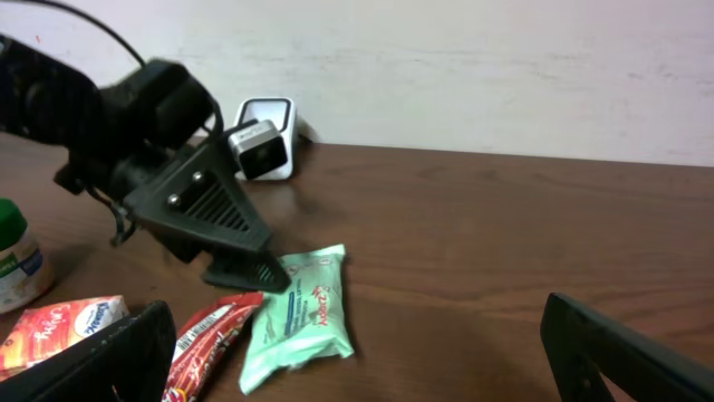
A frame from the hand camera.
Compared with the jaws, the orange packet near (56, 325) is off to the left.
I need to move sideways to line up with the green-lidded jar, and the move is 287 mm left.
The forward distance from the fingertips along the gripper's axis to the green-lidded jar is 185 mm.
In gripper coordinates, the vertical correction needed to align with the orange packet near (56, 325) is 128 mm down.
